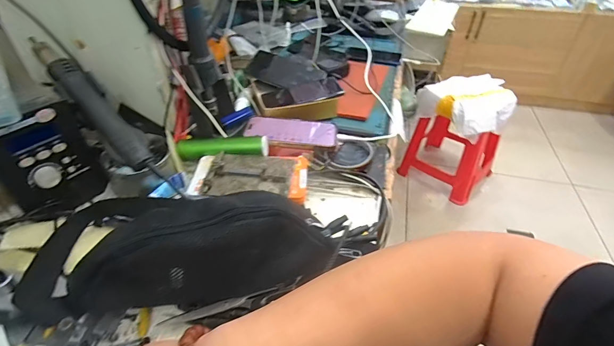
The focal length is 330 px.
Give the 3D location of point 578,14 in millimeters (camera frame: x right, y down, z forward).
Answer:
(1731, -1009, 2130)

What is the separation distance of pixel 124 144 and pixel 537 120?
259.1 centimetres

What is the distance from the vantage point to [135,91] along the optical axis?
545mm

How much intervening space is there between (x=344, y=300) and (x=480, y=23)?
2555mm

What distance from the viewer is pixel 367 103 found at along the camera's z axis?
72.0cm

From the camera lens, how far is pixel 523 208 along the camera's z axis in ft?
5.124

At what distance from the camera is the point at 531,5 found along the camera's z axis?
222.9cm

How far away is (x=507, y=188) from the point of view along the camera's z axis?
66.49 inches

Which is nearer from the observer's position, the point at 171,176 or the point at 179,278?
the point at 179,278

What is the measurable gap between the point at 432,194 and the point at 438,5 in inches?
34.52

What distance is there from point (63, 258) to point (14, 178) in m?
0.122

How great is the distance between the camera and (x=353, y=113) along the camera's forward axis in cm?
69.9

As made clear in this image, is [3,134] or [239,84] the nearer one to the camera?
[3,134]

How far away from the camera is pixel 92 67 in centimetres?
53.0

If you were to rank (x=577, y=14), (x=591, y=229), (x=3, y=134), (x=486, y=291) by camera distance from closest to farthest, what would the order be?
(x=486, y=291) < (x=3, y=134) < (x=591, y=229) < (x=577, y=14)

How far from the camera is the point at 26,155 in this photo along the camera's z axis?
16.25 inches

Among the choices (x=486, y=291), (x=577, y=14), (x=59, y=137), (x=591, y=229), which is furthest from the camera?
(x=577, y=14)

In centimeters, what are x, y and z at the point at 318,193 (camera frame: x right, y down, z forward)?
(1.9, 3.2, 52.9)

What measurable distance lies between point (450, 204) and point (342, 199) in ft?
4.325

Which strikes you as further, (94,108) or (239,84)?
(239,84)

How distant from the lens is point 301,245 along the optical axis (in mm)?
393

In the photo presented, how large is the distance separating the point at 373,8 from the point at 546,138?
1.764 m

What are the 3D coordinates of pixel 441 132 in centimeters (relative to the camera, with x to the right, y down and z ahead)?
(77.9, -23.5, 193.0)
